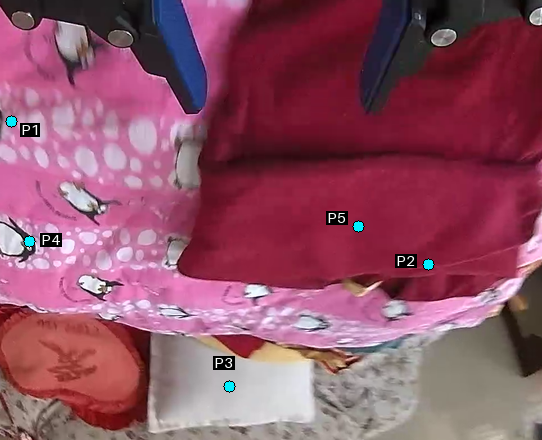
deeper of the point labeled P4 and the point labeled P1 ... The point labeled P4
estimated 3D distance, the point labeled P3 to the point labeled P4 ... 56 cm
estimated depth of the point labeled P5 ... 28 cm
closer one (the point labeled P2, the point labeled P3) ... The point labeled P2
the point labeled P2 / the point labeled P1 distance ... 39 cm
